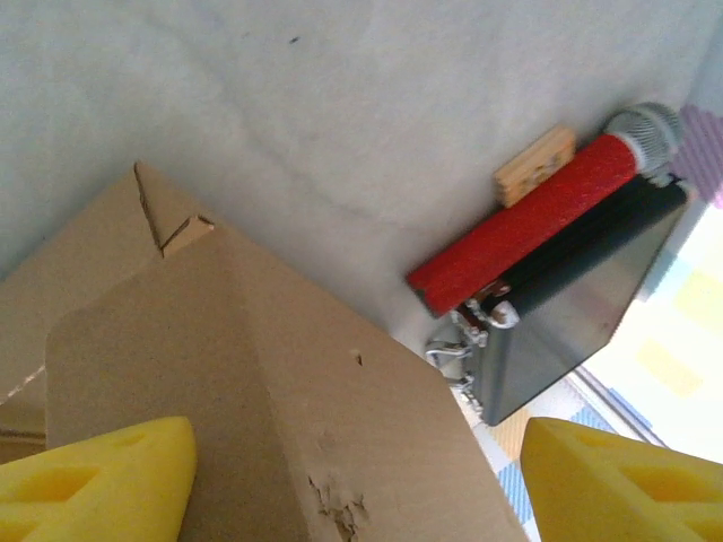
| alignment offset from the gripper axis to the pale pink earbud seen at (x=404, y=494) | Not in this picture |
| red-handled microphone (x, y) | (x=532, y=220) |
